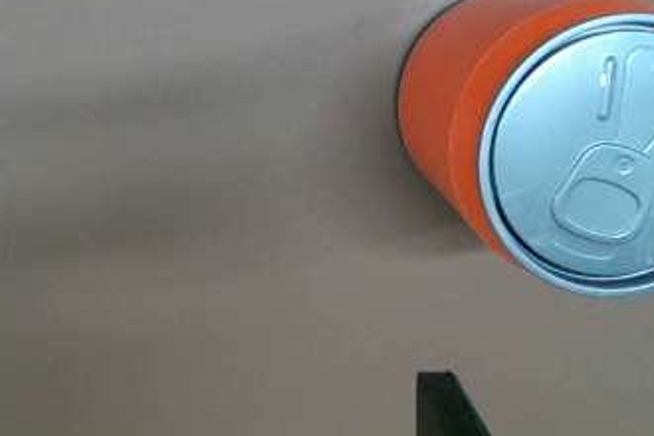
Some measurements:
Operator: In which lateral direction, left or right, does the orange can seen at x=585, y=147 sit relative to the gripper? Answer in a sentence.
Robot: The orange can seen at x=585, y=147 is positioned to the gripper's right.
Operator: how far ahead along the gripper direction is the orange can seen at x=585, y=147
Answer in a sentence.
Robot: The along-axis distance from the fingertips to the orange can seen at x=585, y=147 works out to 26.8 centimeters.
